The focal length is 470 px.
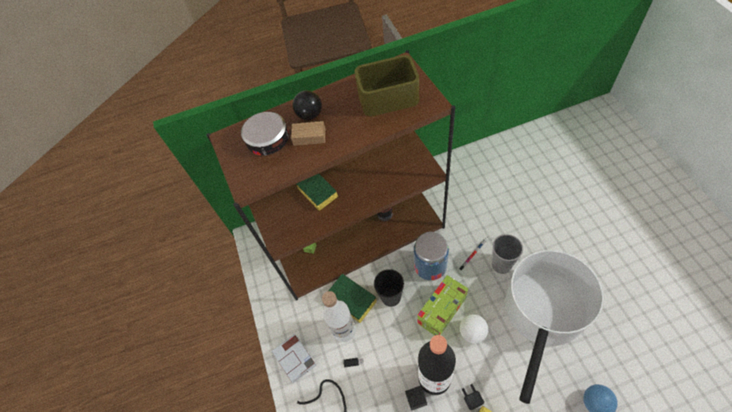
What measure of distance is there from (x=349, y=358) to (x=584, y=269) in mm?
602

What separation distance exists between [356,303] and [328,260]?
15.6 centimetres

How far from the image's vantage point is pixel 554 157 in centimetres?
139.4

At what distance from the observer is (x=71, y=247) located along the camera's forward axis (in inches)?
98.88

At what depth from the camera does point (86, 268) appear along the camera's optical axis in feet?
7.981

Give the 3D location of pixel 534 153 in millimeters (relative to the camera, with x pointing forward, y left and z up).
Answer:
(1409, -508, 159)

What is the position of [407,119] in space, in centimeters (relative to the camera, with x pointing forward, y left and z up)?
(89.7, -7.9, 16.5)

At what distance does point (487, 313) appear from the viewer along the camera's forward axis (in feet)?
3.839

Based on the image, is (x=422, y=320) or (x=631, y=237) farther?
(x=631, y=237)

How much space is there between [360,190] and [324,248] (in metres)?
0.265

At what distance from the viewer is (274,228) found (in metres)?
1.072

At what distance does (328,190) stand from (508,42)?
0.579 meters

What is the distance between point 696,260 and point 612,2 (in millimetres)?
686

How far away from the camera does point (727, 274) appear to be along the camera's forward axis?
1.160m

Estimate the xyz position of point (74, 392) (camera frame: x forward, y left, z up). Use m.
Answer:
(2.099, 1.307, -0.838)

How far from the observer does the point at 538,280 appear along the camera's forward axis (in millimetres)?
1196

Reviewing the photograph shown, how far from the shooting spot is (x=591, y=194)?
1316 mm

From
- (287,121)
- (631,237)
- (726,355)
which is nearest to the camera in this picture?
(287,121)

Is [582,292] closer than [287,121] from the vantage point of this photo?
No

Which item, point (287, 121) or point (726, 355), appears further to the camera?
point (726, 355)

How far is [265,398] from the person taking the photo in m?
2.003

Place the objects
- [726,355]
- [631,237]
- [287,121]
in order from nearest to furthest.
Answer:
[287,121] < [726,355] < [631,237]

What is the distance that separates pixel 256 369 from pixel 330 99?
1521 mm
